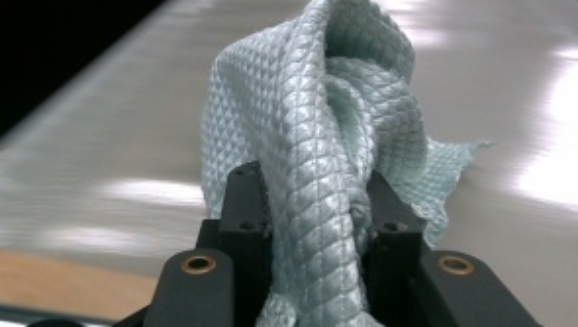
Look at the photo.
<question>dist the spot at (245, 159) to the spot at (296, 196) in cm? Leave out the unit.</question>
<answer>3.4</answer>
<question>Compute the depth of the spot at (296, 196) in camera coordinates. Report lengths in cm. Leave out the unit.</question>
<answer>7.6</answer>
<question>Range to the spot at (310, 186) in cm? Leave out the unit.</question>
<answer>7.6</answer>
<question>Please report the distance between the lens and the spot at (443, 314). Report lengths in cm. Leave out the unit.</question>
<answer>6.2</answer>
